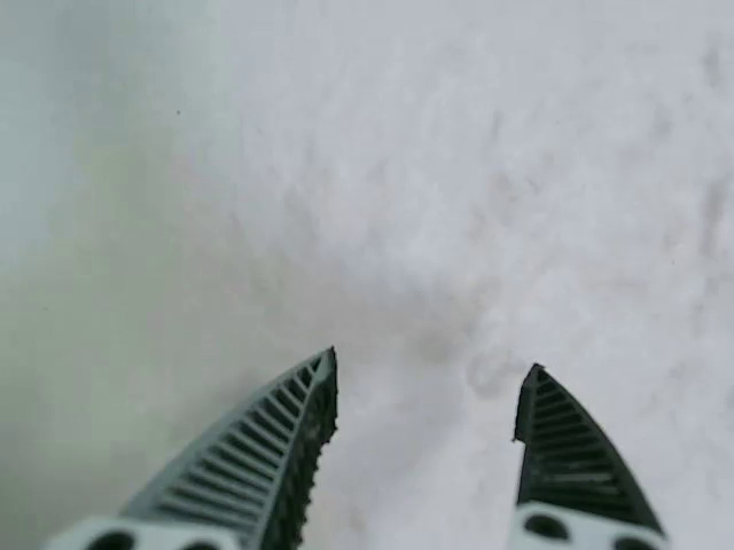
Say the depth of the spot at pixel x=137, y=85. The spot at pixel x=137, y=85 sits about 15.0 centimeters away.
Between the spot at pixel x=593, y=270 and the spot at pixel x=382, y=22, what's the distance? Best guess: 8.7 centimeters.
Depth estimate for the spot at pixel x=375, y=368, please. That's 14.3 centimeters.
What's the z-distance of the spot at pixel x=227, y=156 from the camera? That's 14.7 centimeters.
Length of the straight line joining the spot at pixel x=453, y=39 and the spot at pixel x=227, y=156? About 6.9 centimeters, straight-line.
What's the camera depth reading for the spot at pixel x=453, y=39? About 13.9 centimeters from the camera.
